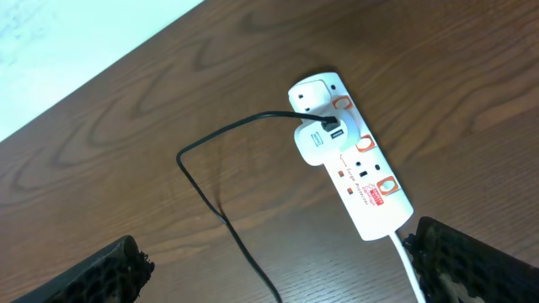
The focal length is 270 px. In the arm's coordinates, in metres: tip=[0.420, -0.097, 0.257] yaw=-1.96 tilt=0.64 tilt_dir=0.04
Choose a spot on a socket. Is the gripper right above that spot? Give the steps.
Socket: at (358, 172)
Spot straight below the gripper: (329, 206)
Offset right in the picture ≈ 0.036 m
Offset up in the picture ≈ 0.042 m
Picture right, in the arm's axes = (cos(yaw), sin(yaw)) = (cos(-1.96), sin(-1.96)) = (-0.379, -0.925)
Picture up, in the arm's axes = (-sin(yaw), cos(yaw)) = (0.925, -0.379)
Move = offset right × picture right + offset up × picture up = 0.036 × (-0.379, -0.925) + 0.042 × (0.925, -0.379) = (0.025, -0.049) m
New position = tip + move = (0.420, -0.097) + (0.025, -0.049) = (0.445, -0.146) m
Distance to move = √(0.025² + (-0.049)²) = 0.055 m
Lined up (within 0.02 m)? 0.055 ≥ 0.02, so no
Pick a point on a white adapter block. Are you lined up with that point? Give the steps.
White adapter block: at (313, 145)
Spot straight below the gripper: (329, 206)
Offset right in the picture ≈ -0.010 m
Offset up in the picture ≈ 0.070 m
Picture right, in the arm's axes = (cos(yaw), sin(yaw)) = (cos(-1.96), sin(-1.96)) = (-0.379, -0.925)
Picture up, in the arm's axes = (-sin(yaw), cos(yaw)) = (0.925, -0.379)
Move = offset right × picture right + offset up × picture up = -0.010 × (-0.379, -0.925) + 0.070 × (0.925, -0.379) = (0.069, -0.017) m
New position = tip + move = (0.420, -0.097) + (0.069, -0.017) = (0.489, -0.114) m
Distance to move = √(0.069² + (-0.017)²) = 0.071 m
Lined up (within 0.02 m)? 0.071 ≥ 0.02, so no
